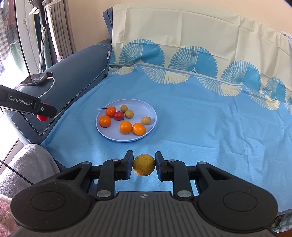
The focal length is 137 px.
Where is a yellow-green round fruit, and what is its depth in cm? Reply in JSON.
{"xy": [144, 165], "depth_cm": 12.3}
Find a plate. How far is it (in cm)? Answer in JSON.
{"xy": [151, 110], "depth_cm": 46.1}
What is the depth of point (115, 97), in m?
0.549
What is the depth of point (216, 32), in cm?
52.3
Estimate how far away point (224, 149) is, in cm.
35.3
